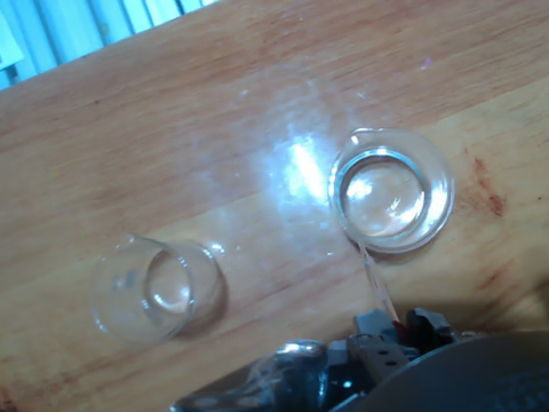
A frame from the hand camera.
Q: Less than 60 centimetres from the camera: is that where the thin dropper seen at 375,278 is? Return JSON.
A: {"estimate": true}
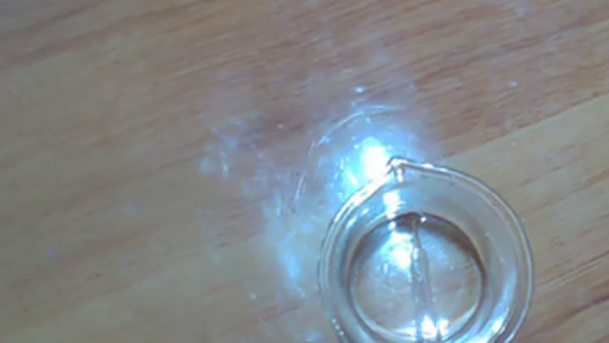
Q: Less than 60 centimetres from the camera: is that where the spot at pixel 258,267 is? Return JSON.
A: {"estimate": true}
